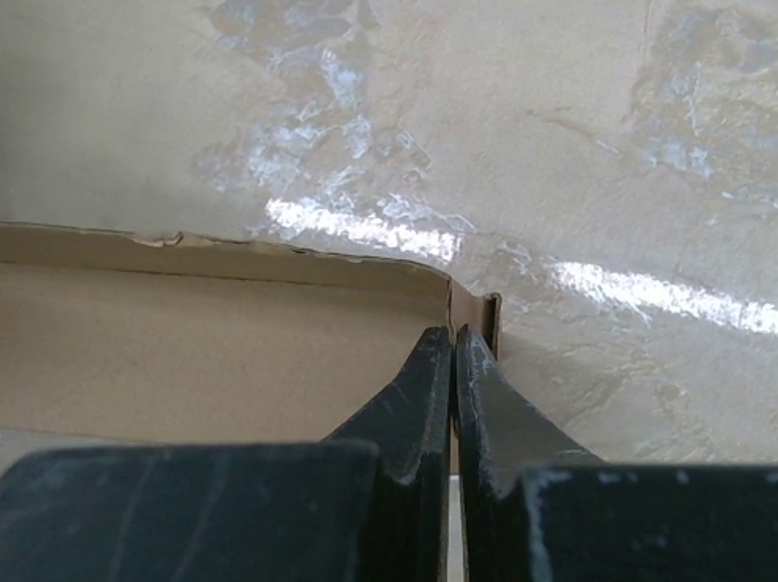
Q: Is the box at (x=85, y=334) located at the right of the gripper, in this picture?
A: No.
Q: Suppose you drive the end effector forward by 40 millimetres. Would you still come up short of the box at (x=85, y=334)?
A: No.
